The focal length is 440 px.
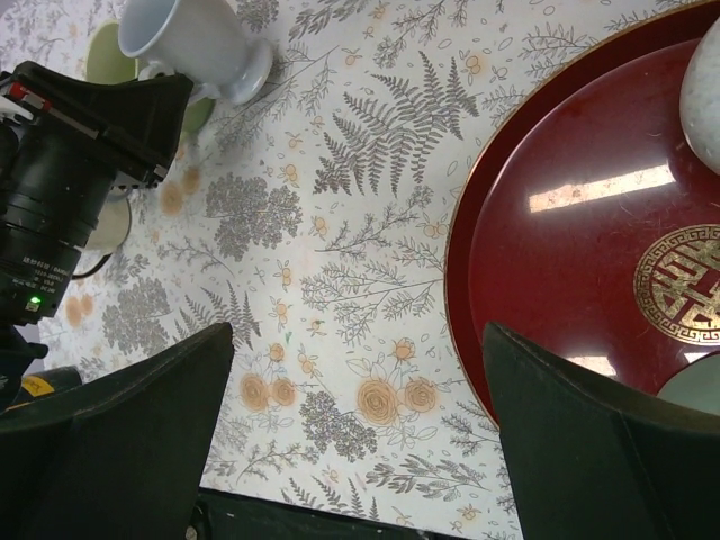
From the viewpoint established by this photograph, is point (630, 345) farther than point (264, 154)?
No

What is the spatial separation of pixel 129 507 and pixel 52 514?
0.067 ft

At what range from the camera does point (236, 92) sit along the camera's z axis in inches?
15.41

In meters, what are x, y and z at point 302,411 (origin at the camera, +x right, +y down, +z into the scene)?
(-0.056, 0.131, 0.424)

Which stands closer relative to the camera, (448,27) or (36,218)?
(36,218)

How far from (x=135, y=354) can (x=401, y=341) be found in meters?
0.38

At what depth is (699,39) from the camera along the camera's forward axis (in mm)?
242

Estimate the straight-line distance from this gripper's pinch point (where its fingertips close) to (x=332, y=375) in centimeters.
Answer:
26.4

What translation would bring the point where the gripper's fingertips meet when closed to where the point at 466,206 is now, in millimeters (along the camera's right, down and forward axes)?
(74, -66, 156)

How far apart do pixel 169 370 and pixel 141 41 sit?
0.35 metres

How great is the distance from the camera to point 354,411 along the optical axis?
0.39 metres

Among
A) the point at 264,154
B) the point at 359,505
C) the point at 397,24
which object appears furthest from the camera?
the point at 264,154

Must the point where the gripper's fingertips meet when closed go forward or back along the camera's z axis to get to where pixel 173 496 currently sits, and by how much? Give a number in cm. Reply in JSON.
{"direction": "back", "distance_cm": 4.6}

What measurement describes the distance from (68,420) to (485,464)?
0.32 metres

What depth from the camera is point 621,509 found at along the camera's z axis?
0.07 meters

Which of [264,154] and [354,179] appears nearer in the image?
[354,179]

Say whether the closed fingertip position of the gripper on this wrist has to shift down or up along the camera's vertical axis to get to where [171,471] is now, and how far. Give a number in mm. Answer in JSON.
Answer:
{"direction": "down", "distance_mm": 26}

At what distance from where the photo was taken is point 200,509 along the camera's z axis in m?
0.52

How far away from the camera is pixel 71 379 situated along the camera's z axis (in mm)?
631

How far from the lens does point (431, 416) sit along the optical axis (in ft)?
1.16

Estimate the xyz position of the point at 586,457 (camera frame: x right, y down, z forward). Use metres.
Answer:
(0.041, 0.033, 0.079)

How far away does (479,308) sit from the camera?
322 mm

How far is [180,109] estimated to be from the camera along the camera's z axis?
33.7 cm

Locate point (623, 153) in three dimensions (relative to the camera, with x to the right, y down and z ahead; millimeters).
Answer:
(162, -75, 269)

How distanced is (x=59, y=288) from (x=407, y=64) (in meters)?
0.30

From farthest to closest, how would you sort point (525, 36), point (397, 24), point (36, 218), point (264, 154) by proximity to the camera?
point (264, 154), point (397, 24), point (525, 36), point (36, 218)

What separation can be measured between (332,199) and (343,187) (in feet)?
0.05
